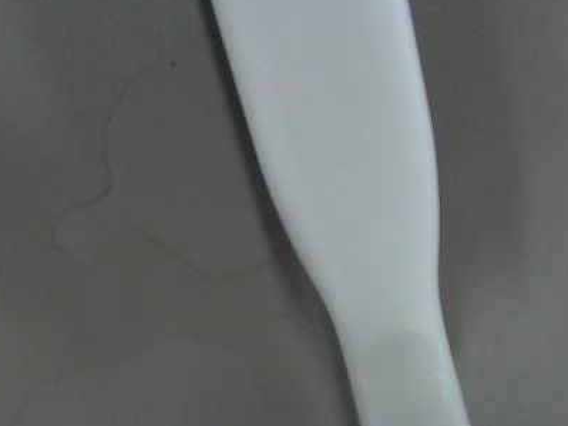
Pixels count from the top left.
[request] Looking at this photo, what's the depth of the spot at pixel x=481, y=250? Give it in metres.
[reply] 0.201 m from the camera.
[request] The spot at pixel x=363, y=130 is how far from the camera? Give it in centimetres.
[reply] Close to 14.1 cm.
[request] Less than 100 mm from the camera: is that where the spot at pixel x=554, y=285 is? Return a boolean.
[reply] false
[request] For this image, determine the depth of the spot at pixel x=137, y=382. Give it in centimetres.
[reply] I'd say 20.8 cm.
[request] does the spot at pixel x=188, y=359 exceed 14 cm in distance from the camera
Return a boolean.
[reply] true
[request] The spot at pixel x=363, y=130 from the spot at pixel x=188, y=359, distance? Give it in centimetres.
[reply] roughly 10.2 cm
